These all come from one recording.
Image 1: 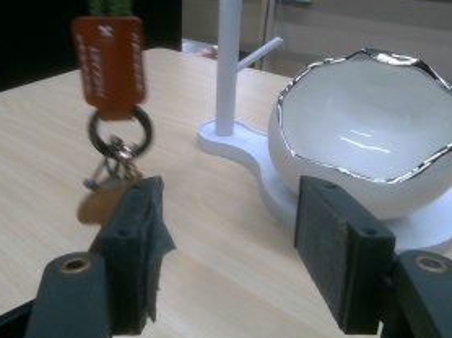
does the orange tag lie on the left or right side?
left
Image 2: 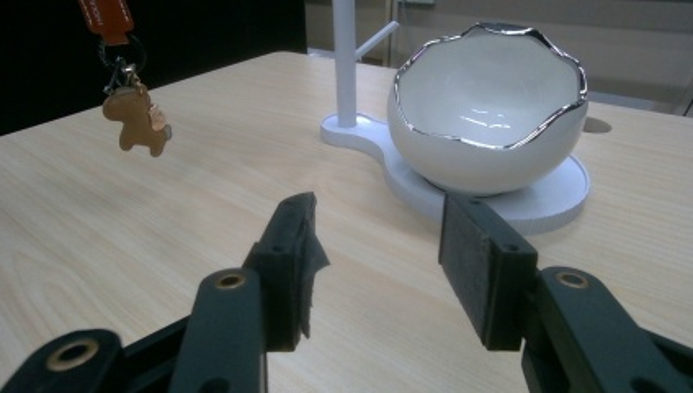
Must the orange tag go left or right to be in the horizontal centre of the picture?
right
